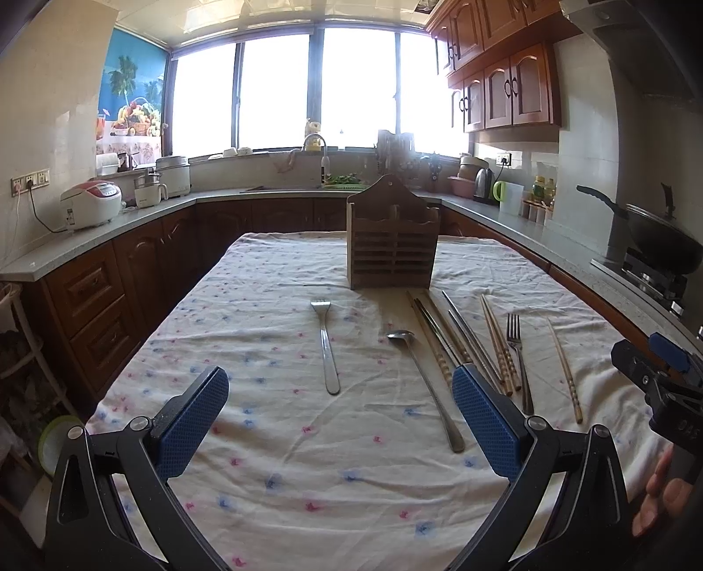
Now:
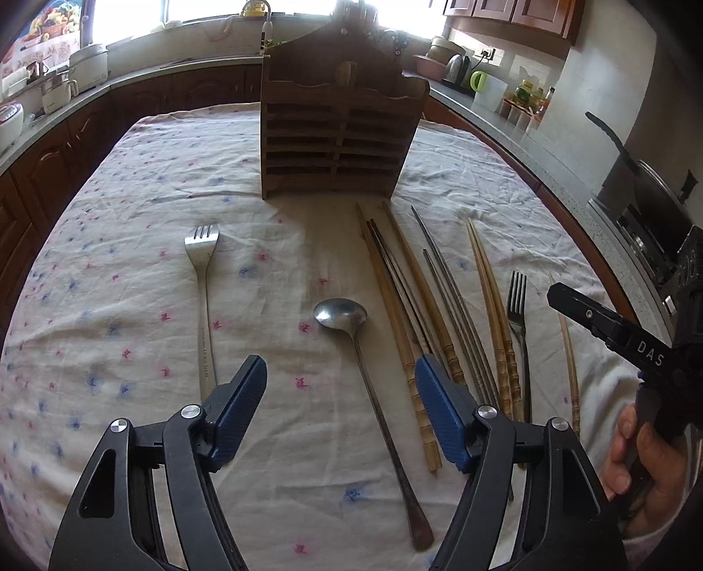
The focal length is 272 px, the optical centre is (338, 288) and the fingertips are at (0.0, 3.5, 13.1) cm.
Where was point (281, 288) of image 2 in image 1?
[367, 326]
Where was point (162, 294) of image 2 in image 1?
[297, 326]
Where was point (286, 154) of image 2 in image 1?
[365, 261]
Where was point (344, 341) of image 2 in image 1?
[403, 347]
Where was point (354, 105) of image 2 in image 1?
[400, 230]
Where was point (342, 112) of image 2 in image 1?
[394, 235]
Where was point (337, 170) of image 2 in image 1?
[394, 271]
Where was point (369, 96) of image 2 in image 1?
[408, 224]
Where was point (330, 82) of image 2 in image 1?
[386, 218]
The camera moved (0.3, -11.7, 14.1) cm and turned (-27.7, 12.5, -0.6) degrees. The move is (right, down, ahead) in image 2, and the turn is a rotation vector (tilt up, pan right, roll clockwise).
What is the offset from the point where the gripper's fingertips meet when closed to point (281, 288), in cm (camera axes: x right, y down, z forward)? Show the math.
In image 1: (367, 326)
Lens distortion: small
Corrected for the turn = (367, 326) rotated by (27.7, -12.5, 0.6) degrees = (306, 190)
Shift in y = 190 − 288 = -98 px
Pixels from centre = 190 − 288 = -98 px
Depth = (focal length × move down − pixels from centre × move ahead) / shift = (272 × (-11.7) − (-98) × 14.1) / (-98) = (-3182.4 − (-1381.8)) / (-98) = -1800.6 / (-98) = 18.4 cm
Right of the camera = (x − centre x) × depth / focal length = (281 − 338) × 18.4 / 272 = -3.9 cm
Down from the camera = (y − centre y) × depth / focal length = (288 − 288) × 18.4 / 272 = 0.0 cm
Offset = (right, down, depth) − fingertips = (-3.9, 0.0, 18.4) − (0.0, 3.5, 13.1) = (-3.9, -3.5, 5.3) cm
Between the fingers? no
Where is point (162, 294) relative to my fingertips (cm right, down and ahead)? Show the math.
In image 1: (297, 326)
Lens distortion: large, but it mostly cancels out here
Corrected for the turn = (297, 326) rotated by (27.7, -12.5, 0.6) degrees = (228, 187)
Shift in y = 187 − 294 = -107 px
Pixels from centre = 187 − 288 = -101 px
Depth = (focal length × move down − pixels from centre × move ahead) / shift = (272 × (-11.7) − (-101) × 14.1) / (-107) = (-3182.4 − (-1424.1)) / (-107) = -1758.3 / (-107) = 16.4 cm
Right of the camera ≈ -12.5 cm
Down from the camera ≈ 0.4 cm
Offset = (right, down, depth) − fingertips = (-12.5, 0.4, 16.4) − (0.0, 3.5, 13.1) = (-12.5, -3.1, 3.3) cm
Between the fingers? no
